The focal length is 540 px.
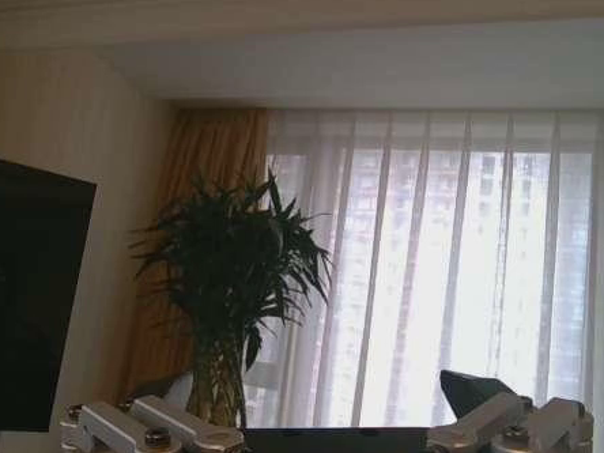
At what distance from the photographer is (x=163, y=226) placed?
6.217ft

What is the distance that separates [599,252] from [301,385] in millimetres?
1442

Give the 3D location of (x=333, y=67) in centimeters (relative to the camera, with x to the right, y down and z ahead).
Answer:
(12.7, -63.8, 219.5)

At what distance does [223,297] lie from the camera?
73.47 inches

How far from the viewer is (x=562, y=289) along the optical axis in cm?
229.8

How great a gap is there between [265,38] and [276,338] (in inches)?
54.23

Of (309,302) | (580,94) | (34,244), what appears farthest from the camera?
(309,302)

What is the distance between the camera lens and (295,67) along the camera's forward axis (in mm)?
2229

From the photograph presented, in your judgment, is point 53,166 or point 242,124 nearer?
point 53,166

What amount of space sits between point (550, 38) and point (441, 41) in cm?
34.8

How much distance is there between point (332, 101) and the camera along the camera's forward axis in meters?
2.549

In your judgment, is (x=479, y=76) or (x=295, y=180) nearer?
(x=479, y=76)

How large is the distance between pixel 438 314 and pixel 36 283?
165.8 cm

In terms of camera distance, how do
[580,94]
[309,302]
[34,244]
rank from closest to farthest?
[34,244] → [580,94] → [309,302]

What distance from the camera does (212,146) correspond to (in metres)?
2.778

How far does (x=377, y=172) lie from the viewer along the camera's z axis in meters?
2.663

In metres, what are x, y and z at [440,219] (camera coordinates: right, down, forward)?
(0.641, -0.030, 2.513)

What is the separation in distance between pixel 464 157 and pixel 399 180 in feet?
1.043

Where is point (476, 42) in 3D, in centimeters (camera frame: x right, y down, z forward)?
(60.0, -63.0, 188.8)

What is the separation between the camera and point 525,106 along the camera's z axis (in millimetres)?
2401

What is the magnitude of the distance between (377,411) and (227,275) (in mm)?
1024

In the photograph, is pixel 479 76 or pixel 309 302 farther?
pixel 309 302

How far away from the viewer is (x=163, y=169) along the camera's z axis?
2.805 meters
